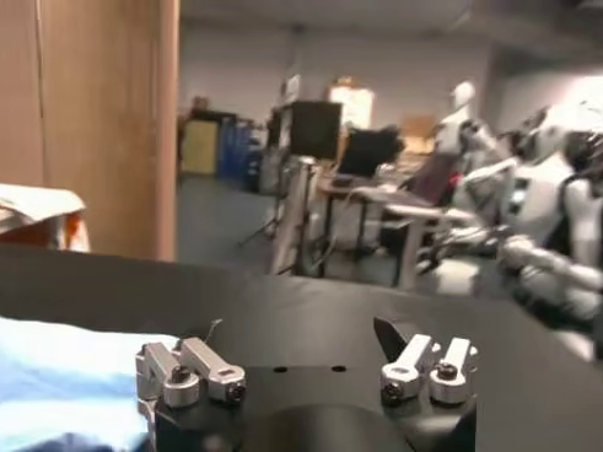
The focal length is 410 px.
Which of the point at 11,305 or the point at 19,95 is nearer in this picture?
the point at 11,305

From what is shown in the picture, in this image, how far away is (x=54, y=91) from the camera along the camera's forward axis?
1.751 m

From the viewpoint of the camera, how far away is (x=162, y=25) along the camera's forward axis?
1841 mm

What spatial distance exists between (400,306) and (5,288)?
600mm

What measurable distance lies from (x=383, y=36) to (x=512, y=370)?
6.145 metres

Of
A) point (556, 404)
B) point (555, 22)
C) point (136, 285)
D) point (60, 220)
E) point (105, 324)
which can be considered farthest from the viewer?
point (555, 22)

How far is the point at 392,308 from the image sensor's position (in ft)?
1.959

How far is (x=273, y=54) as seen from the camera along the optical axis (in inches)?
231.84

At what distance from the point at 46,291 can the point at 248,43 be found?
595.8 centimetres

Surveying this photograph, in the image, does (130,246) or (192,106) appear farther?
(192,106)

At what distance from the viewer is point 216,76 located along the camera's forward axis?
5948 millimetres

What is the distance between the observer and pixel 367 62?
5.909 meters

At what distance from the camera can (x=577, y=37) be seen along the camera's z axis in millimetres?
5692

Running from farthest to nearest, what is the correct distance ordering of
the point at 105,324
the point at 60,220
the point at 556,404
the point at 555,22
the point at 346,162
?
1. the point at 555,22
2. the point at 346,162
3. the point at 60,220
4. the point at 105,324
5. the point at 556,404

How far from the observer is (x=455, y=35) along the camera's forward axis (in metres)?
5.808

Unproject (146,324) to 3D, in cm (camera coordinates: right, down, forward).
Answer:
(-20.3, 13.0, 51.7)

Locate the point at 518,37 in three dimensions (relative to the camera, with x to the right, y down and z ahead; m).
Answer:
(3.018, -2.622, 5.771)

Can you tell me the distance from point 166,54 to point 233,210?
2.512m

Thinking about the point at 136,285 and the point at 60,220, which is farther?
the point at 60,220

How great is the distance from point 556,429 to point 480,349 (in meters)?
0.130

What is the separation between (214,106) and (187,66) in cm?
67.9

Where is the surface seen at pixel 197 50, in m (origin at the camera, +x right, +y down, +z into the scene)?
(-1.528, -2.550, 5.836)

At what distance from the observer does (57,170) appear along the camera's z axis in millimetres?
1844
